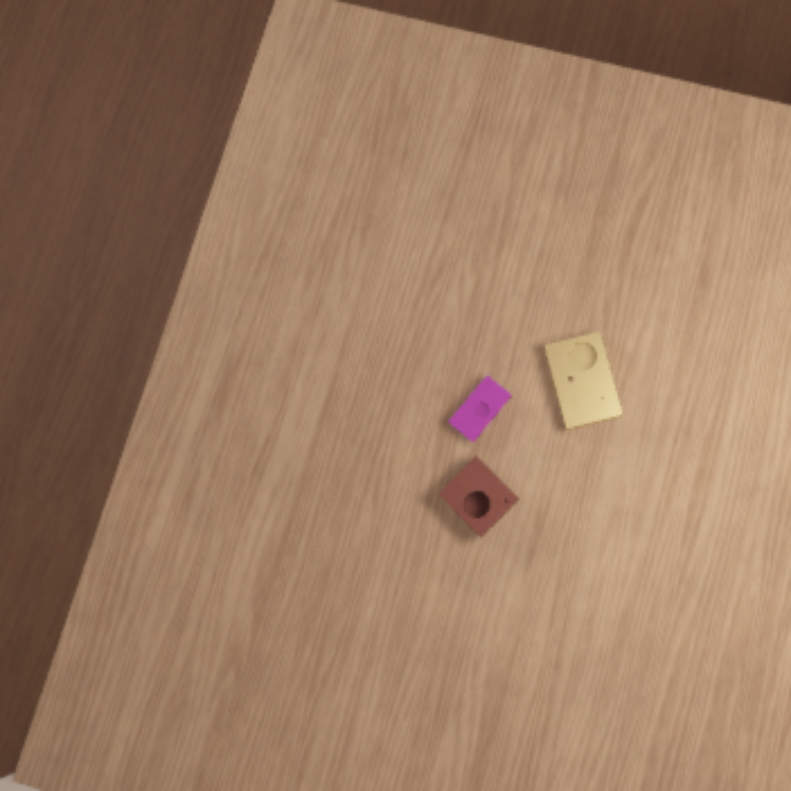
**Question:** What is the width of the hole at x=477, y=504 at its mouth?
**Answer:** 0.029 metres.

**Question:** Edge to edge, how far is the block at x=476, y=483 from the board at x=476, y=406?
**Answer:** 0.016 metres.

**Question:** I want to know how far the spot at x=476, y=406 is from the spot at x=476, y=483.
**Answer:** 0.087 metres.

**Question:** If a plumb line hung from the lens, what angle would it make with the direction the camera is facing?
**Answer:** 11°.

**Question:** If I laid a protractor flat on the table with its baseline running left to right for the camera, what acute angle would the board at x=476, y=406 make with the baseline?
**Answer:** 50°.

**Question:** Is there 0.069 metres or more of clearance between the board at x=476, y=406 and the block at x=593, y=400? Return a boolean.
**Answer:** False

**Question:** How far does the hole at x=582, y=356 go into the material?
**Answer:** 0.009 metres.

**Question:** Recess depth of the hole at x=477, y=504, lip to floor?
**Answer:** 0.023 metres.

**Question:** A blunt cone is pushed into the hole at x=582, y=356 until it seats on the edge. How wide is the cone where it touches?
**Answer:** 0.032 metres.

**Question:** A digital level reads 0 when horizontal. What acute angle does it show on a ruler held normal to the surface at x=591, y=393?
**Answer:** 90°.

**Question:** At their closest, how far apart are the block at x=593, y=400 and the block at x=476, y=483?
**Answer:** 0.089 metres.

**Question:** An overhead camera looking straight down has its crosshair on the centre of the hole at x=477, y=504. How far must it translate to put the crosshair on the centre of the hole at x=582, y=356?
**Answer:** 0.198 metres.

